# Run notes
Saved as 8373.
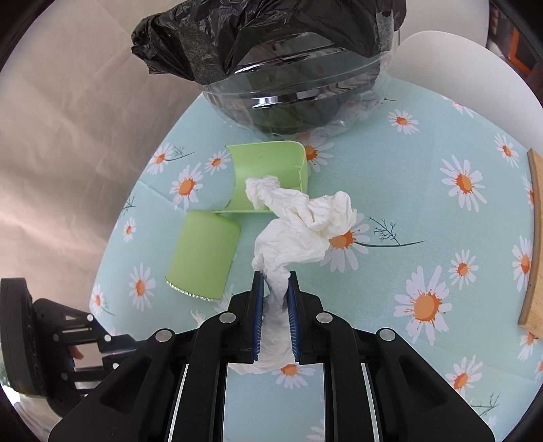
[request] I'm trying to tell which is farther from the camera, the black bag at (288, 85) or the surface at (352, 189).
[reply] the surface at (352, 189)
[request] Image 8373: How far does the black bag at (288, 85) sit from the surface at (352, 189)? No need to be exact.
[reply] 11 centimetres
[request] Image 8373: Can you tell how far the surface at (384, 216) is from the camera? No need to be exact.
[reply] 17 centimetres
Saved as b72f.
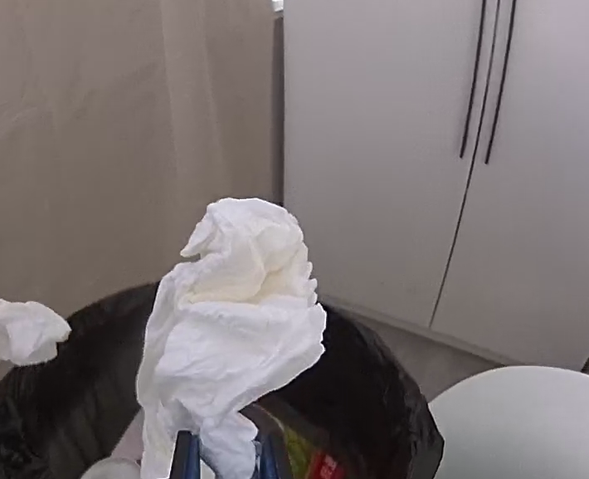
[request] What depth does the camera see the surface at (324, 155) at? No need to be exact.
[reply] 134 centimetres
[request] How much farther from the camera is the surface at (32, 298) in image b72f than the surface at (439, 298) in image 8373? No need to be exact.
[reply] 53 centimetres
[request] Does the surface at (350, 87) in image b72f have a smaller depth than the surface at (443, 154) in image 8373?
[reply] no
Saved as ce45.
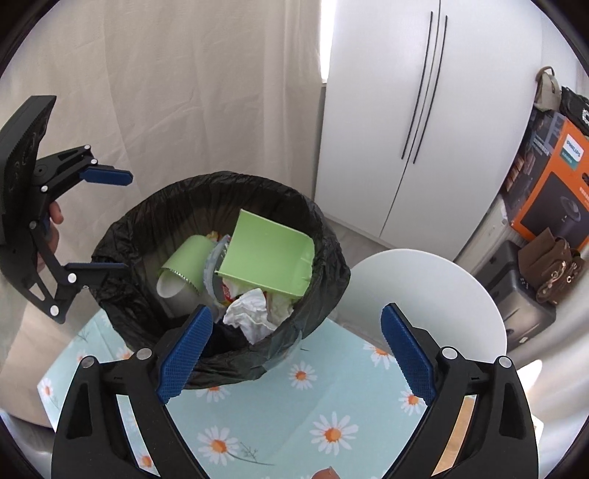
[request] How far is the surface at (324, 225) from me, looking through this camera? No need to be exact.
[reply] 21 centimetres
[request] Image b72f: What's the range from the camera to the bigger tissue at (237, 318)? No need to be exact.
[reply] 11 centimetres
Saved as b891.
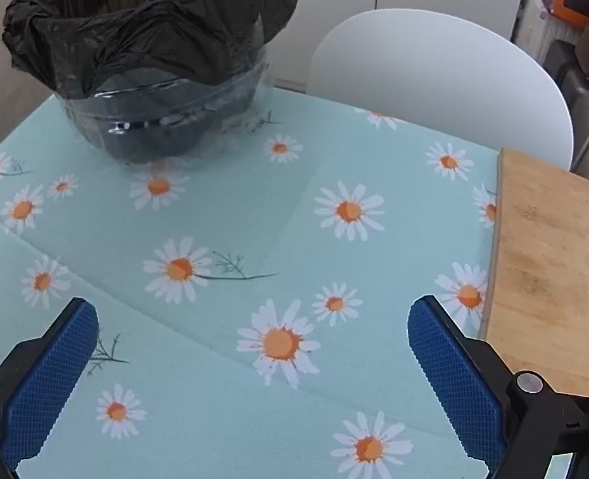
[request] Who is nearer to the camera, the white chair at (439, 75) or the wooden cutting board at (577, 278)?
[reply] the wooden cutting board
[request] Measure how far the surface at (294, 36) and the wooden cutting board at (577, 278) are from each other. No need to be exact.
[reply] 139 centimetres
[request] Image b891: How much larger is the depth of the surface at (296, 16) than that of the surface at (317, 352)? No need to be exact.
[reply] 101 centimetres
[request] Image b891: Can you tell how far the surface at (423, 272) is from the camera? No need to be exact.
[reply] 32 centimetres
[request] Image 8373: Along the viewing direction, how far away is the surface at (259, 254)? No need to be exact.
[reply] 12 centimetres
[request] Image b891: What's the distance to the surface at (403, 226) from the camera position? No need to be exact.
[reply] 34 centimetres
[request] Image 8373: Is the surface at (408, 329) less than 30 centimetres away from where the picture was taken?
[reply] yes
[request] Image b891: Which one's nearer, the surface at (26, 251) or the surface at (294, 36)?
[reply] the surface at (26, 251)
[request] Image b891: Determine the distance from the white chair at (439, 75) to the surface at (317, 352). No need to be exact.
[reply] 40 centimetres
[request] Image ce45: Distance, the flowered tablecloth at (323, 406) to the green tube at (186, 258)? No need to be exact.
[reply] 27 centimetres
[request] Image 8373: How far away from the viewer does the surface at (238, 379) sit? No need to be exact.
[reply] 16 centimetres
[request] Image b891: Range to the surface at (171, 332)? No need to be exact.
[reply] 28 centimetres
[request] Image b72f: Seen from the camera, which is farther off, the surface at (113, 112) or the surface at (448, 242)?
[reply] the surface at (448, 242)
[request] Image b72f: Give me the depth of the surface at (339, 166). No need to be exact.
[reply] 134 centimetres
